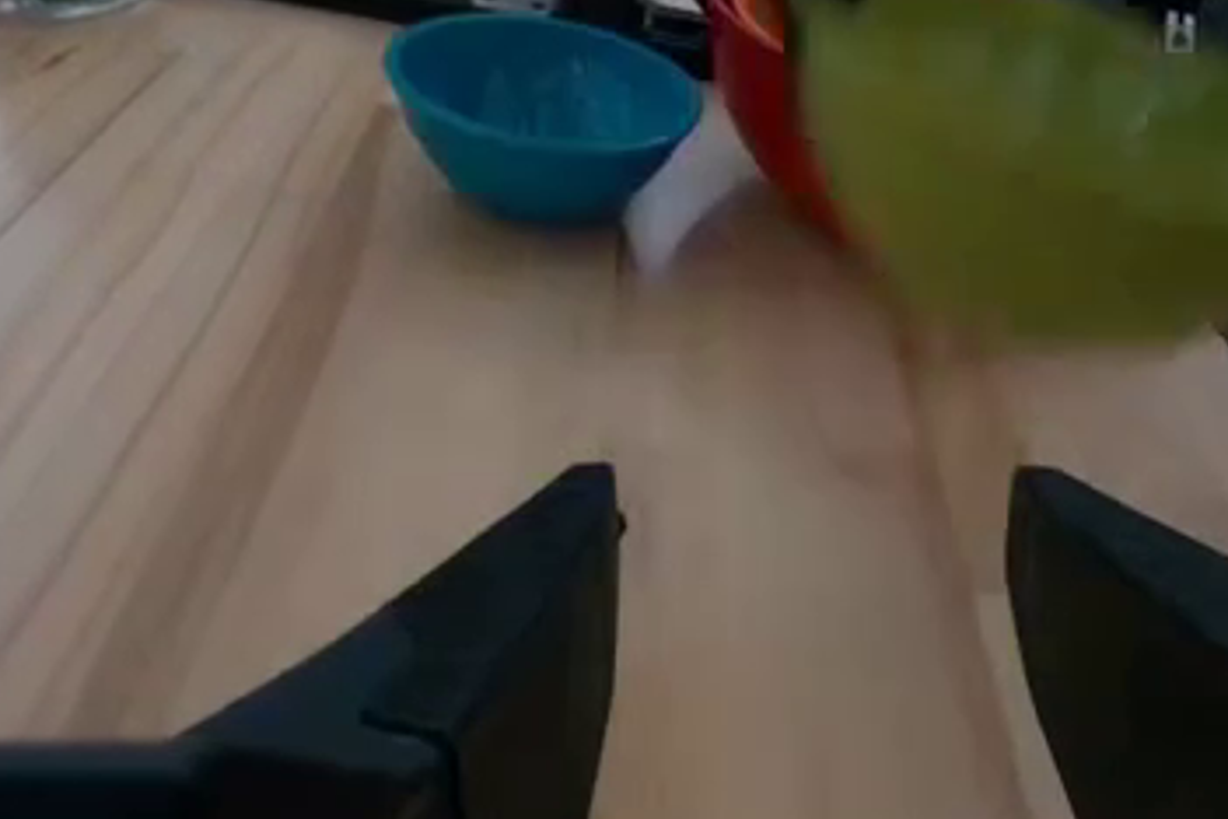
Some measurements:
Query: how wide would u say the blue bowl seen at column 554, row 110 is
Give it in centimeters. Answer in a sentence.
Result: The span of the blue bowl seen at column 554, row 110 from edge to edge is 13.7 cm.
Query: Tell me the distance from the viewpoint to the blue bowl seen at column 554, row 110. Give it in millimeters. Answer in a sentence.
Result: The depth of the blue bowl seen at column 554, row 110 is 605 mm.
